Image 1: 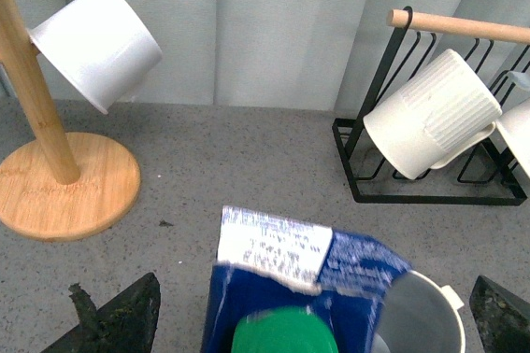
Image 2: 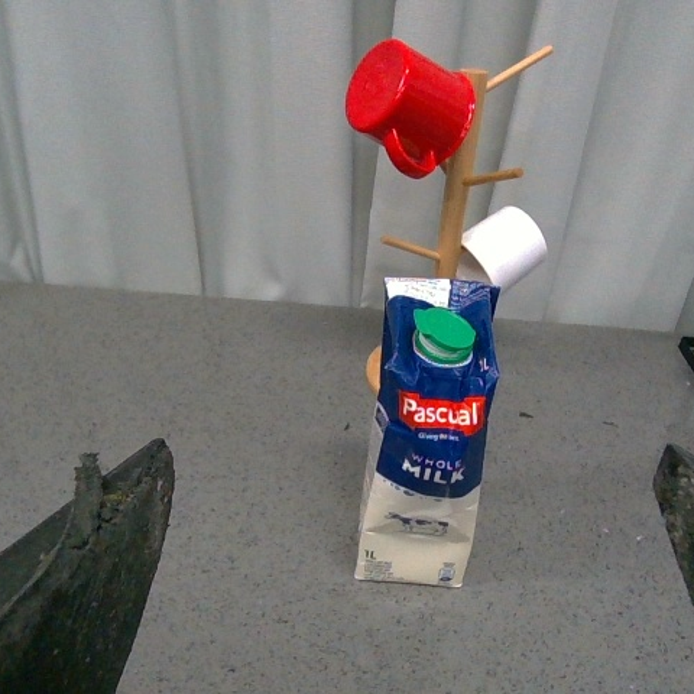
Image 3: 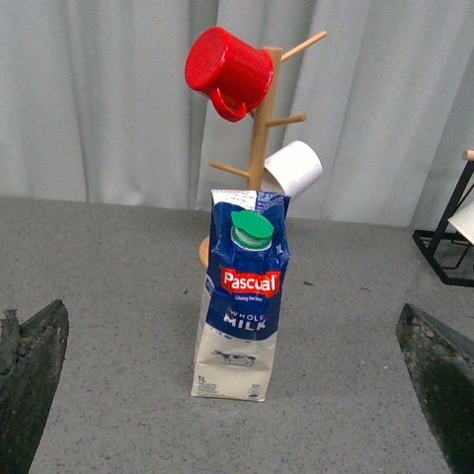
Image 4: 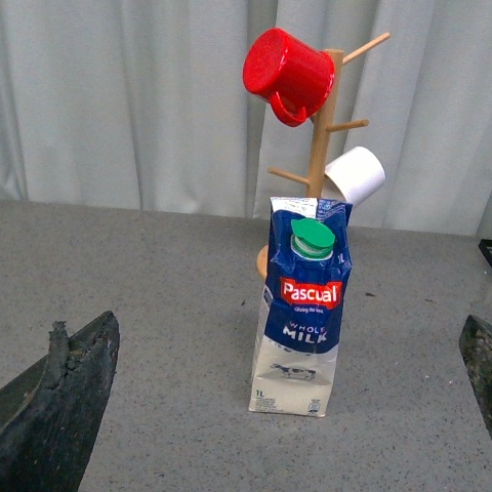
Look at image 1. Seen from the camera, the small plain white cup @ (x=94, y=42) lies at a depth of 25.5 centimeters.
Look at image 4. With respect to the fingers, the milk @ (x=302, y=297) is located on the right.
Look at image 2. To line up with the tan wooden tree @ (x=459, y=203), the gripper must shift right.
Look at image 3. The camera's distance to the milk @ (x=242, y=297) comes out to 29.9 centimeters.
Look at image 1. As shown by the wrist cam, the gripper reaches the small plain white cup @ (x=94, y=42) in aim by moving up.
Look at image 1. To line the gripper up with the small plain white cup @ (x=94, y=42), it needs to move 13.5 centimeters to the left.
